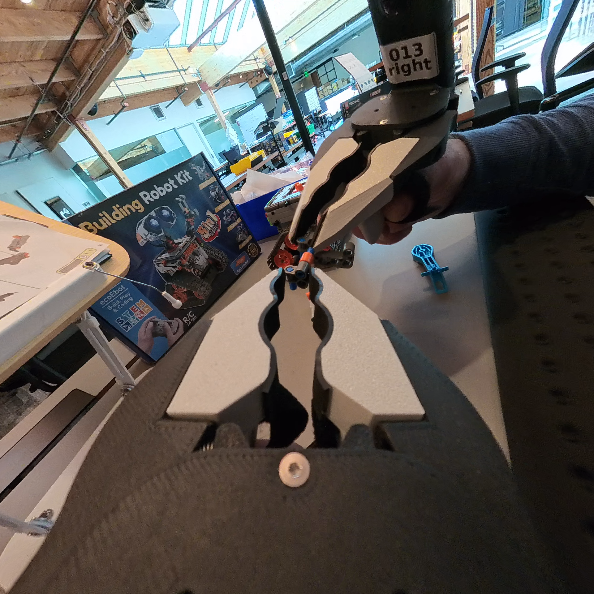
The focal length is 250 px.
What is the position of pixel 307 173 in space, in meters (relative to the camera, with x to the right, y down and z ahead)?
(0.023, -0.280, 0.564)

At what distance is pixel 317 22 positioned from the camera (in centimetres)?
467.6

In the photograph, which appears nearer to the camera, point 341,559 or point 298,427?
point 341,559

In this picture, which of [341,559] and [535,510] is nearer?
[341,559]

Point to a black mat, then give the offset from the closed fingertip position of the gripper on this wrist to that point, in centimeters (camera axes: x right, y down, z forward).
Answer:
(546, 321), offset (18.3, 3.4, 3.2)

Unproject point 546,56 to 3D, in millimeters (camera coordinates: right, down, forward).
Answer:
(1456, -1403, 1454)

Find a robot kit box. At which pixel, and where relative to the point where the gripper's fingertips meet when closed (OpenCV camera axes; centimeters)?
(167, 244), offset (-21.6, -7.2, 26.2)

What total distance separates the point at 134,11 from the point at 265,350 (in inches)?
205.96

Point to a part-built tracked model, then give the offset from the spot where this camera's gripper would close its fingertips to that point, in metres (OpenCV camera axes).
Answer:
(282, 205), offset (-0.022, -0.129, 0.242)

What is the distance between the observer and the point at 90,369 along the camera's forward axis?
486mm

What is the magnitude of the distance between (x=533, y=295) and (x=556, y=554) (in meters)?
0.168

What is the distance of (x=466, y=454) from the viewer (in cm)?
5.5

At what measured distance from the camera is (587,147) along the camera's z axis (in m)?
0.225

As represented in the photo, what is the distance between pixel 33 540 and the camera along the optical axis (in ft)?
0.782

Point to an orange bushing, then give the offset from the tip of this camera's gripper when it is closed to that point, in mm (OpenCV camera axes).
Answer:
[304, 257], offset (5, -9, 2)

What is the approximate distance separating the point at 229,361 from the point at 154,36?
5194mm

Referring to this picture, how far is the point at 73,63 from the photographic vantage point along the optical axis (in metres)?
4.186

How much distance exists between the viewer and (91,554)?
0.129 feet

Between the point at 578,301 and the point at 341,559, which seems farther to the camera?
the point at 578,301

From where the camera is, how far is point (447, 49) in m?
0.171

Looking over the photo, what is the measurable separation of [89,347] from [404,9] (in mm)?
1624
